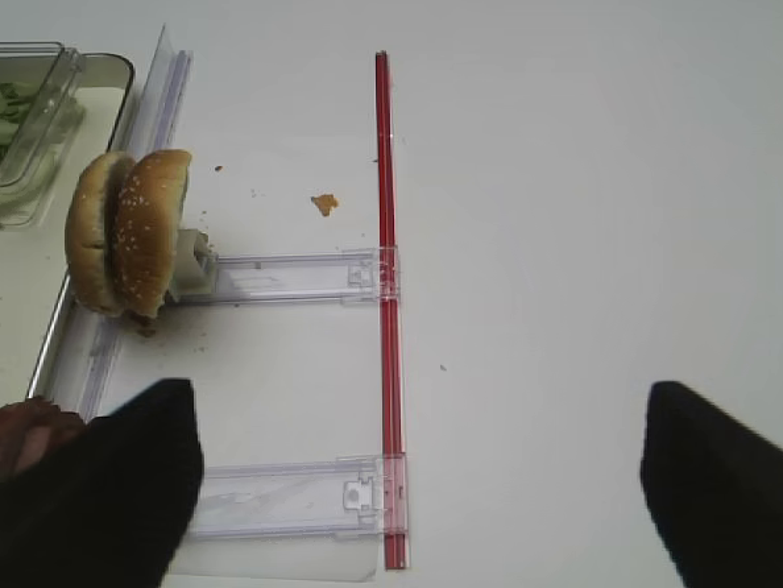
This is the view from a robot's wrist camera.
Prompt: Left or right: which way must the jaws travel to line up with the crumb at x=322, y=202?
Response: The lateral correction needed for the crumb at x=322, y=202 is to the left.

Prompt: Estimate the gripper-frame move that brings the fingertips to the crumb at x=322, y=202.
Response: The hand-frame displacement from the fingertips to the crumb at x=322, y=202 is 6.8 cm left, 5.8 cm down and 32.9 cm forward.

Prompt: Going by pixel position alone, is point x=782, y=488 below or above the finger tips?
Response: In the photo, point x=782, y=488 is below the finger tips.

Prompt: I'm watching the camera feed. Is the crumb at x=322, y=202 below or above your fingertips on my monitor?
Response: The crumb at x=322, y=202 appears above the fingertips in the photo.

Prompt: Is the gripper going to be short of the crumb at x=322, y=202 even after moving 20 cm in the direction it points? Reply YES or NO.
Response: YES

